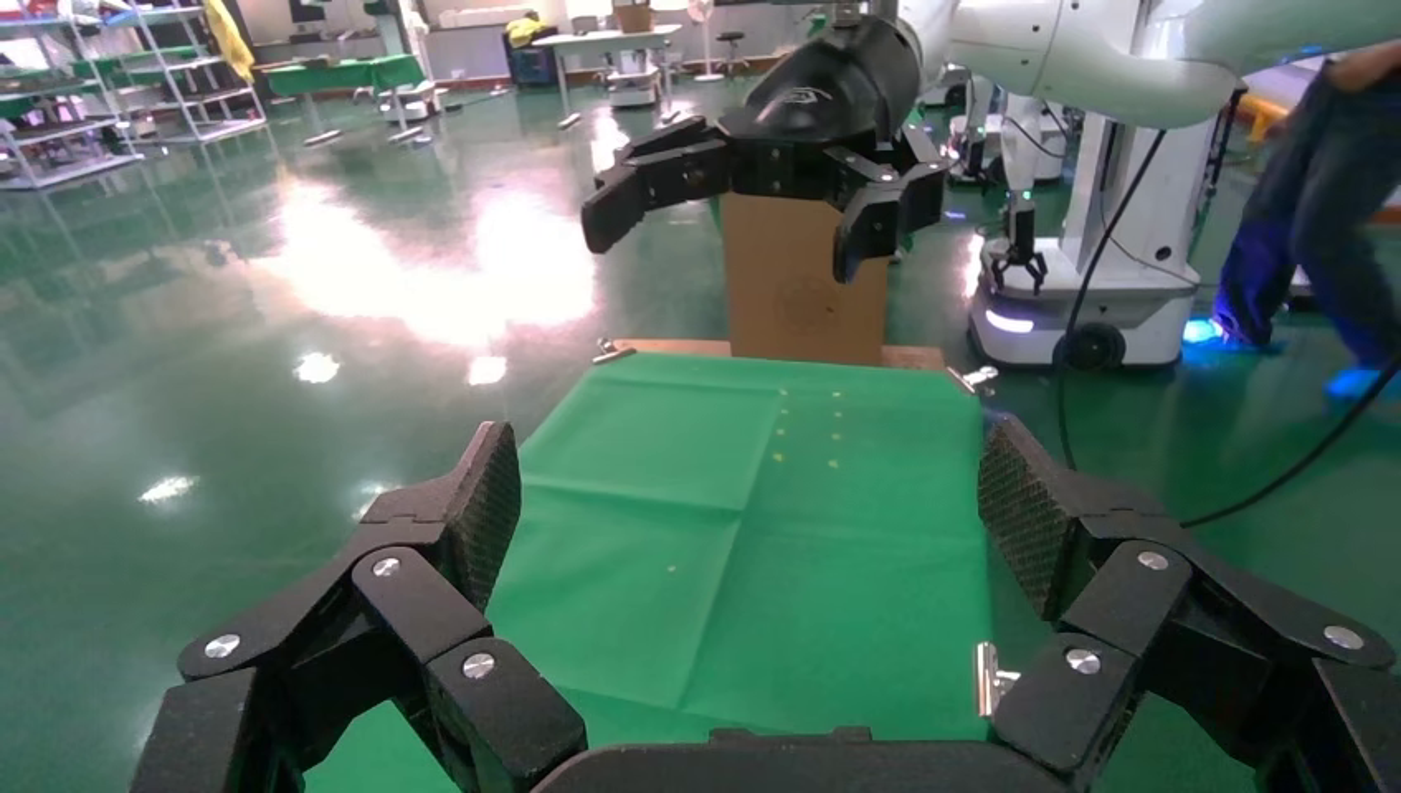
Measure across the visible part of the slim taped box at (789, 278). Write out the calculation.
Real size ≈ 42.8 cm
Edge pixels: (725, 274), (885, 285)
Size in pixels = √((885 − 725)² + (285 − 274)²) = 160 px
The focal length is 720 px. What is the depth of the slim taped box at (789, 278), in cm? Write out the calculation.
Depth = focal length × real size / size in pixels = 720 × 42.8 / 160 = 192.6 cm
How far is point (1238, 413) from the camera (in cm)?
214.5
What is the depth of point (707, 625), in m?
0.709
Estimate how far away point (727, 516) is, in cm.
84.9
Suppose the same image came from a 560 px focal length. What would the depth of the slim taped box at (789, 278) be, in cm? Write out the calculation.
Depth = focal length × real size / size in pixels = 560 × 42.8 / 160 = 149.8 cm
